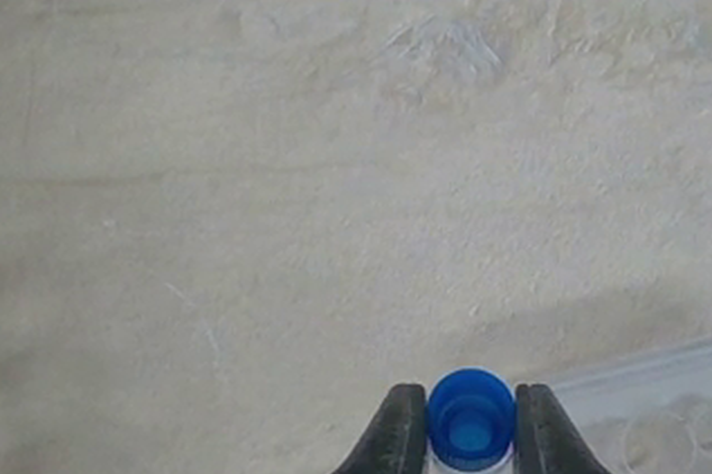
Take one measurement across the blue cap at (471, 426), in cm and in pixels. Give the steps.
True span ≈ 1.5 cm
Opposite edges: (471, 369), (471, 470)
Span in the image = 470 − 369 = 101 px
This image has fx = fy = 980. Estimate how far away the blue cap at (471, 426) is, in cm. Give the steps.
Distance from the camera = focal length × true span ÷ span in the image = 980 × 1.5 ÷ 101 = 14.6 cm
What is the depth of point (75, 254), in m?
0.224
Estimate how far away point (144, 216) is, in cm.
22.7
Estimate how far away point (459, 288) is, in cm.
22.6
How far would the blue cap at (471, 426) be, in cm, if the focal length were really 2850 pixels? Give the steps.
Distance from the camera = focal length × true span ÷ span in the image = 2850 × 1.5 ÷ 101 = 42.3 cm
